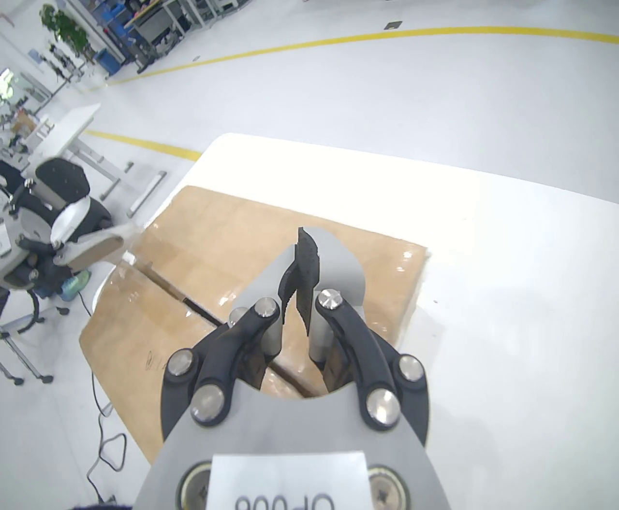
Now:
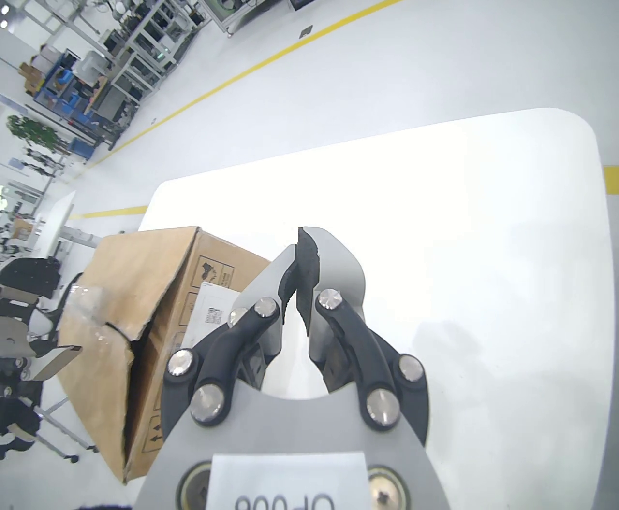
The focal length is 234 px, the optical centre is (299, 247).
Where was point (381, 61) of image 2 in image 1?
[467, 86]
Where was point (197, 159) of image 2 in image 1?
[235, 114]
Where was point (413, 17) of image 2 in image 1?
[510, 55]
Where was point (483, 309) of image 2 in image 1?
out of view
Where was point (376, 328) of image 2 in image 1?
[528, 412]
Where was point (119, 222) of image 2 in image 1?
[130, 152]
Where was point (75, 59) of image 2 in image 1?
out of view
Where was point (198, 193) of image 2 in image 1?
[281, 163]
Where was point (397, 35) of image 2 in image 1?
[490, 67]
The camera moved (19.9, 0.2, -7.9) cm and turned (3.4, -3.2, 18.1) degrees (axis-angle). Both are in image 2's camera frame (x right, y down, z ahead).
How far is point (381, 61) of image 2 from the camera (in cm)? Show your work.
In image 1: (467, 86)
Lens distortion: too large to triangulate
Estimated depth ≈ 125.2 cm
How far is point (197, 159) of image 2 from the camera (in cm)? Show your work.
In image 1: (235, 114)
Lens distortion: small
Without the rotation = (235, 114) rotated by (-3.4, 3.2, -18.1) degrees = (216, 157)
Shift in x = 216 − 197 = 19 px
Pixels from centre = 216 − 299 = -83 px
Depth = (focal length × move right − pixels from centre × move ahead) / shift = (234 × 19.9 − (-83) × (-7.9)) / 19 = (4656.6 − 655.7) / 19 = 4000.9 / 19 = 210.6 cm
